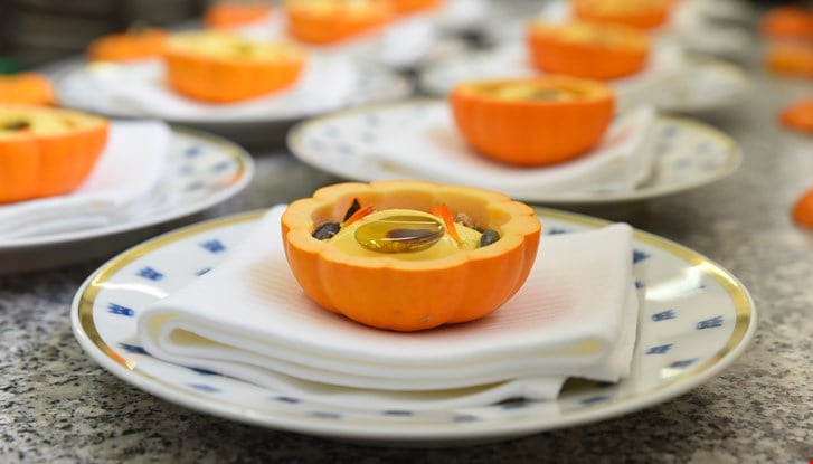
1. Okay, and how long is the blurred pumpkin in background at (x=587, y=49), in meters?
0.088 meters.
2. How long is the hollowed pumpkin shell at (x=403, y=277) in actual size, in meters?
0.093 meters.
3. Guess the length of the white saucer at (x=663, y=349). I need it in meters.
0.246 meters.
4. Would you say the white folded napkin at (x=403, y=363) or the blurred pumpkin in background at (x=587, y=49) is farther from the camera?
The blurred pumpkin in background.
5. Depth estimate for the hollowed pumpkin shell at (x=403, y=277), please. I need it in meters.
0.557 meters.
